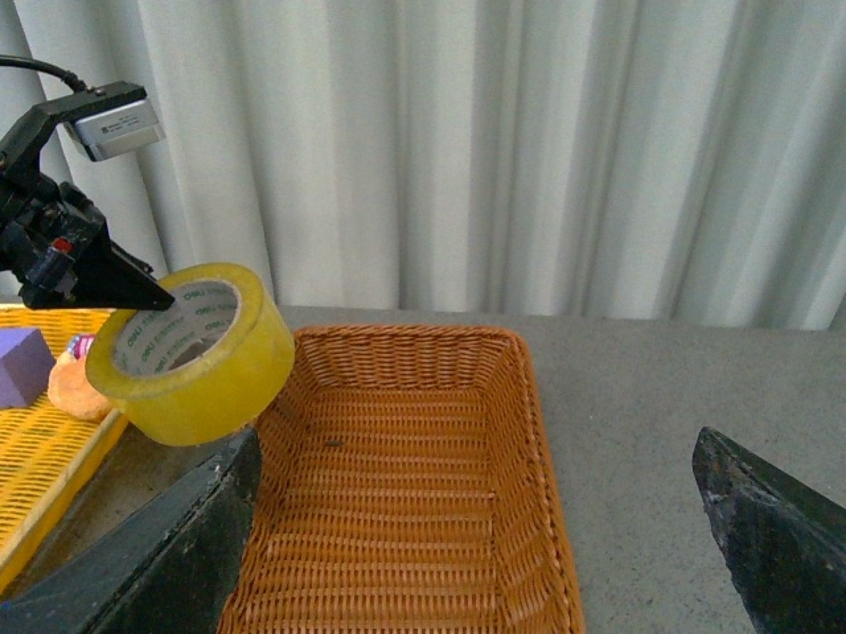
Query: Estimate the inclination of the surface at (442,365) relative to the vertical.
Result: 19 degrees
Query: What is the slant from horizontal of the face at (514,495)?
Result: 63 degrees
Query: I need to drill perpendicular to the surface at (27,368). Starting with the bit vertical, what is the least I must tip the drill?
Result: 88 degrees
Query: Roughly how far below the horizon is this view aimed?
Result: 29 degrees
